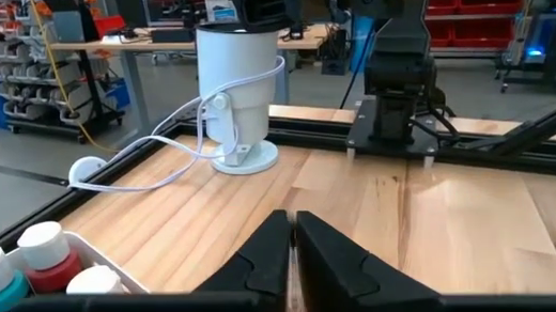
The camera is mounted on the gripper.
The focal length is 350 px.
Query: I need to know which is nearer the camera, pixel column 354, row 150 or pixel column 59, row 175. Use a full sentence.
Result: Weighing pixel column 354, row 150 against pixel column 59, row 175 for camera distance, the nearer is pixel column 354, row 150.
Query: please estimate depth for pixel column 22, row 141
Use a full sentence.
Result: Pixel column 22, row 141 is at a depth of 9.2 feet.
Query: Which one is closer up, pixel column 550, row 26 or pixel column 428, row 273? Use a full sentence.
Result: Between pixel column 550, row 26 and pixel column 428, row 273, the lens is nearest to pixel column 428, row 273.
